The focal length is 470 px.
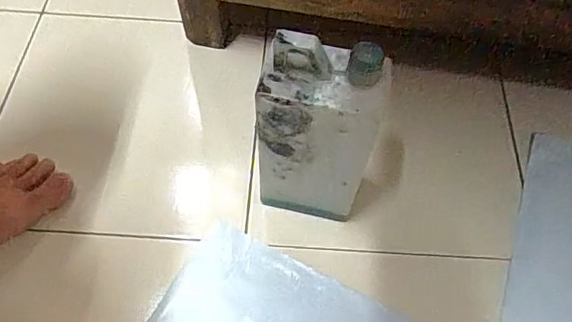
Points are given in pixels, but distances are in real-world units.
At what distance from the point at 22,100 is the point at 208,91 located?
29.0cm

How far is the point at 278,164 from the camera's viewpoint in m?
0.43

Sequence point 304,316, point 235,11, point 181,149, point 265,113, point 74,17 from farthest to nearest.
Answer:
point 181,149 → point 74,17 → point 235,11 → point 304,316 → point 265,113

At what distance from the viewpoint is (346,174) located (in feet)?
1.36

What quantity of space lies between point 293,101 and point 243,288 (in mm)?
214

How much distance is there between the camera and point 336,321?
0.45 m

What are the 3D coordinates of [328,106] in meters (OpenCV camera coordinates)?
(0.030, -0.039, 0.333)

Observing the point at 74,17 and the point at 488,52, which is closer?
the point at 488,52

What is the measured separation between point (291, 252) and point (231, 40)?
285mm

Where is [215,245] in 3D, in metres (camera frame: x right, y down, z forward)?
(-0.073, 0.087, 0.481)

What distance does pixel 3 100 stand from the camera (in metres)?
0.71

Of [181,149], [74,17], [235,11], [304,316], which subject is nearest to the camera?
[304,316]

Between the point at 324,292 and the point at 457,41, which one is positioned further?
the point at 457,41

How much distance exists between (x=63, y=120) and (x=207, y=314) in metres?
0.45

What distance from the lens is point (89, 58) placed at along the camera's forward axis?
685mm

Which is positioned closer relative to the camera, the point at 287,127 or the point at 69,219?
the point at 287,127

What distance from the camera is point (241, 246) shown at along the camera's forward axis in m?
0.48

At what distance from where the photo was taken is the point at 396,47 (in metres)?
0.58

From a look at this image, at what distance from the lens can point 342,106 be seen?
1.090 ft

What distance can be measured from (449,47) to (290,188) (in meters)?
0.29

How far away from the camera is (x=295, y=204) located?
48.8cm

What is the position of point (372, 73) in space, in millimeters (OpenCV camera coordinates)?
(62, -63, 337)

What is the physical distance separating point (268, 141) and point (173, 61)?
0.34 meters
